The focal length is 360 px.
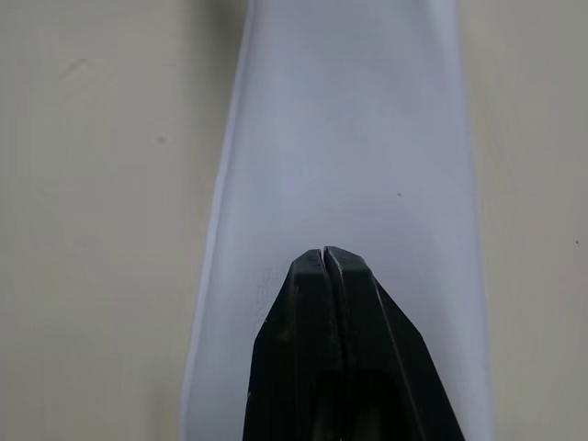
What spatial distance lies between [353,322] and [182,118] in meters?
0.115

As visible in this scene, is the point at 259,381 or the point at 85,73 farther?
the point at 85,73

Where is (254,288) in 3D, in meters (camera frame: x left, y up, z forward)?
(0.010, -0.020, 0.110)

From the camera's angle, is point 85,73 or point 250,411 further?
point 85,73

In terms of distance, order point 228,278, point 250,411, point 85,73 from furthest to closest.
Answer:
1. point 85,73
2. point 228,278
3. point 250,411

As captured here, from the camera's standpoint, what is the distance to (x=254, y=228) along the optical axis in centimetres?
11.6

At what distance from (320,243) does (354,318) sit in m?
0.045

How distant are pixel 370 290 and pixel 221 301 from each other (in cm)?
5.7

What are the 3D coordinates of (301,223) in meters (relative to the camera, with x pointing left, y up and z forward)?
(-0.004, -0.001, 0.110)

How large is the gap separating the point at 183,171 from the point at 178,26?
0.077 m

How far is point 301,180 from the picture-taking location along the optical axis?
11.5 centimetres

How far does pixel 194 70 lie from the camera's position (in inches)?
6.14

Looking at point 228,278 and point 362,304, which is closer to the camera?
point 362,304

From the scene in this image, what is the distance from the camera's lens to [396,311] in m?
0.068

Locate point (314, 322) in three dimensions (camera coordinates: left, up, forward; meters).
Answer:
(-0.005, -0.018, 0.065)

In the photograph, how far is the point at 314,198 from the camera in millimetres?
113

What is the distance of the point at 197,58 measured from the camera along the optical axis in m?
0.158

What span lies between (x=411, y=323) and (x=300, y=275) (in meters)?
0.024

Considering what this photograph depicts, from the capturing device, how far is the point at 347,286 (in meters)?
0.071

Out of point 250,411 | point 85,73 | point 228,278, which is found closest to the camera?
point 250,411

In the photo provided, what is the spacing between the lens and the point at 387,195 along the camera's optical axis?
0.120m

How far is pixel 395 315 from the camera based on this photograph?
0.067 m

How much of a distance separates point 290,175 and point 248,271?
0.109 feet
